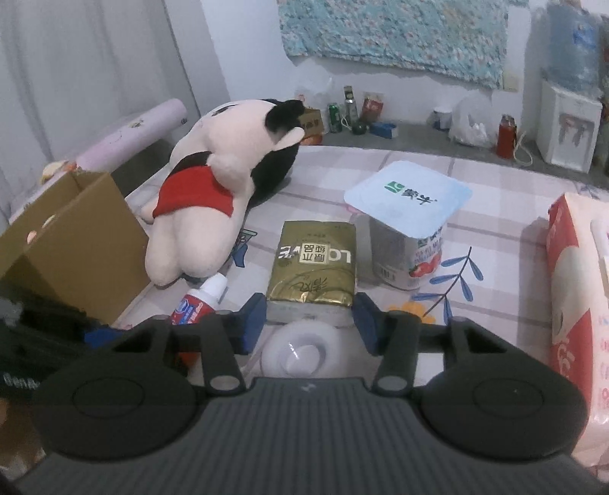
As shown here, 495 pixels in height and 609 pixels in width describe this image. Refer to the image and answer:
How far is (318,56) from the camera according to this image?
4.194 ft

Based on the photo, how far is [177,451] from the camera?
0.038 metres

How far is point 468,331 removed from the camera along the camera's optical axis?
79 millimetres

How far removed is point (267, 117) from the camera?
0.241 m

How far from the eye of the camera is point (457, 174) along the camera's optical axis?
0.250 meters

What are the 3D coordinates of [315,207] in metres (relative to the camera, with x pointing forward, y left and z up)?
(0.254, -0.004, 0.036)

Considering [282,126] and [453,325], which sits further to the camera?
[282,126]

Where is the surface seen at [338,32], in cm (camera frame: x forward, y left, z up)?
(114.5, -14.1, 110.8)

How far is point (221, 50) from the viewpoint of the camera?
1.064 meters

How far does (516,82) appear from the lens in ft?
2.841

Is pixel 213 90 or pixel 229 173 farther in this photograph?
pixel 213 90

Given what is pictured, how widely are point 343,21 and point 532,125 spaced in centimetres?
106.6

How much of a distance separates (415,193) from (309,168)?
0.176m

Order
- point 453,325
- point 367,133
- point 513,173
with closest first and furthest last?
1. point 453,325
2. point 513,173
3. point 367,133

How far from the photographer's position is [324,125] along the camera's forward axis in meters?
1.508

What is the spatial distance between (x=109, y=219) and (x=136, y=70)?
137.6 cm

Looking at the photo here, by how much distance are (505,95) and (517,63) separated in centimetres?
18.4

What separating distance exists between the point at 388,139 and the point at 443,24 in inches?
27.75

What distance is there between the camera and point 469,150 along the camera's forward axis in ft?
3.841

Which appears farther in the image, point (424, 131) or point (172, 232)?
point (424, 131)

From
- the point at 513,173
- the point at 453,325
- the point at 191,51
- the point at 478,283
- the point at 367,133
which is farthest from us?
the point at 367,133

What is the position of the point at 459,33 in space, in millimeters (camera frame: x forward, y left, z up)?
(868, -675, 973)

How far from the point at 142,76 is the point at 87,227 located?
4.545 ft
